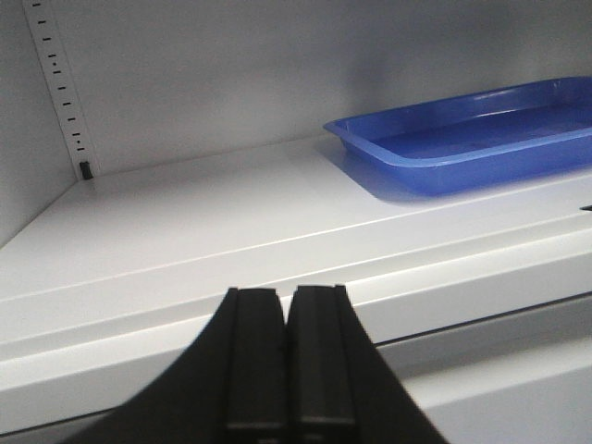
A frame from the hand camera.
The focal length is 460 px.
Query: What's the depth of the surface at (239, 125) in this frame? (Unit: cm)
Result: 63 cm
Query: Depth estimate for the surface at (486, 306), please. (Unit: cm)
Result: 24 cm
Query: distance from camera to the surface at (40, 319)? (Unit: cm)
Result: 26 cm
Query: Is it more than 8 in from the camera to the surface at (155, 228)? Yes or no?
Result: yes
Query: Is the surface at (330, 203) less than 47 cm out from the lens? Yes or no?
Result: yes
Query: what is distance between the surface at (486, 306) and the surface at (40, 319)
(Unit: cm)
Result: 24 cm
